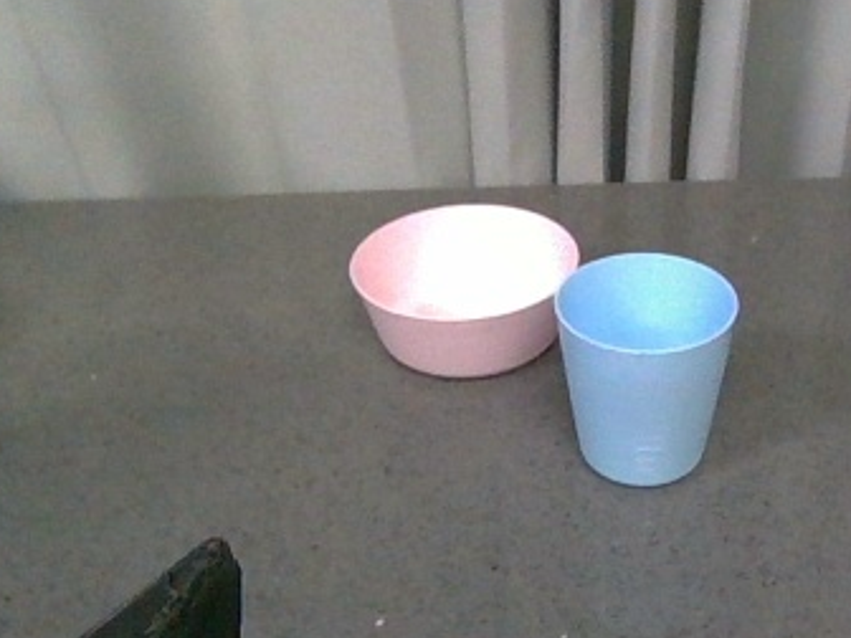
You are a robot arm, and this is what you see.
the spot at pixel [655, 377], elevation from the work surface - 6.5 cm
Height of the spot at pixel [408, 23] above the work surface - 11.7 cm
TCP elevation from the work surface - 22.7 cm
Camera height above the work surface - 30.1 cm
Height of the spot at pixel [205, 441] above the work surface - 0.0 cm
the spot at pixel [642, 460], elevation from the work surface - 1.7 cm
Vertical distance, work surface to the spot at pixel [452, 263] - 1.9 cm
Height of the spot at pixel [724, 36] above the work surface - 10.5 cm
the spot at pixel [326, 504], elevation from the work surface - 0.0 cm
